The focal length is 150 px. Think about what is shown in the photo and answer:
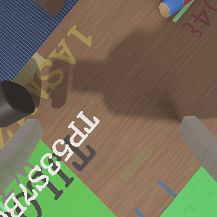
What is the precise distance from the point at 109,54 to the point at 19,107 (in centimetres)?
9.2

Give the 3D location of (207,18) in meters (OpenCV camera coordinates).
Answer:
(0.088, -0.080, 0.130)

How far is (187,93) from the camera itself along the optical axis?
0.412ft

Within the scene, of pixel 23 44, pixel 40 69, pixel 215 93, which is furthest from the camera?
pixel 23 44

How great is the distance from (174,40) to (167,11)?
0.080 ft

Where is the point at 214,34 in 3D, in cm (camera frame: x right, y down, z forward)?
(9.2, -6.4, 12.8)

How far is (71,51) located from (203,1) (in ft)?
0.422

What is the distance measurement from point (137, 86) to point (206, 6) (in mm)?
93

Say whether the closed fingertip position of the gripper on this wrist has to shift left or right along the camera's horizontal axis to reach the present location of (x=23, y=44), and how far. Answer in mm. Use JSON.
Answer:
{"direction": "left", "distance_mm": 654}

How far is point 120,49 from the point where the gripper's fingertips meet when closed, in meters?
0.075

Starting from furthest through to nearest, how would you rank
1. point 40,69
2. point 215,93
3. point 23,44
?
point 23,44, point 40,69, point 215,93

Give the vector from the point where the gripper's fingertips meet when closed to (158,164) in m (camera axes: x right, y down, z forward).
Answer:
(0.040, 0.034, 0.011)

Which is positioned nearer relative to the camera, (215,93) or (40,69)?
(215,93)

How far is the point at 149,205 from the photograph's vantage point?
0.120 meters

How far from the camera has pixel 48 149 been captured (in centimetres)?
13.9

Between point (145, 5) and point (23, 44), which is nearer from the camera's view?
point (145, 5)

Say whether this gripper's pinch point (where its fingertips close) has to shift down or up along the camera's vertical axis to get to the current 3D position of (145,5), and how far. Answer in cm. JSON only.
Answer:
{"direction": "up", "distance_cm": 11.1}

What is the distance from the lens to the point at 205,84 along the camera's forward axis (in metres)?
0.124

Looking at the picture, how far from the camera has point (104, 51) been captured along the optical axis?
141 mm

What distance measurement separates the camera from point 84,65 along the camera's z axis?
143 mm

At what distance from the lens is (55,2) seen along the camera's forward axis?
1049mm

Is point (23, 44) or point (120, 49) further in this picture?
point (23, 44)

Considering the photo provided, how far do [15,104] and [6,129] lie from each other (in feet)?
0.154

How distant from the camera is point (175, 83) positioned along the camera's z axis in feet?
0.420

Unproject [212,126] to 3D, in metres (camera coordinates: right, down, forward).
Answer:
(0.085, 0.014, 0.120)

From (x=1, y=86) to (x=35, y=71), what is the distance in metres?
0.042

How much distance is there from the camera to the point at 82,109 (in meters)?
0.138
